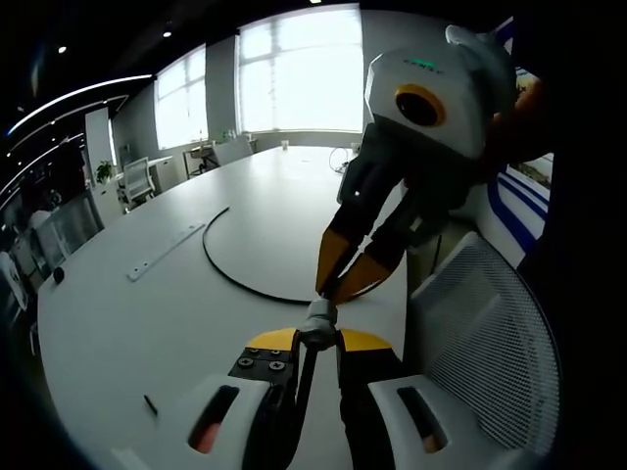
- I want the one farther from the camera, pixel (246, 131) or pixel (288, 213).
= pixel (246, 131)
- Hey, which is nearer the camera, pixel (249, 240) or pixel (189, 127)?
= pixel (249, 240)
- Camera distance of pixel (225, 207)? [centimetres] Digits only.
= 67.8
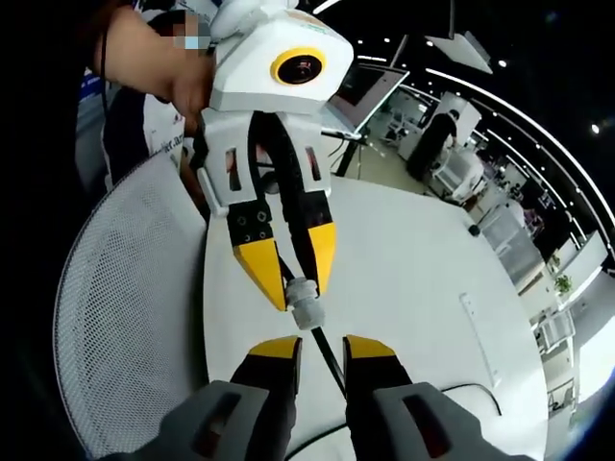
- I want the one farther from the camera, pixel (204, 265) or pixel (368, 165).
= pixel (368, 165)
- Hey, which is nearer the camera, pixel (230, 182) or pixel (366, 257)?
= pixel (230, 182)
- Camera distance of pixel (435, 392)? [centimetres] Digits only.
= 4.4
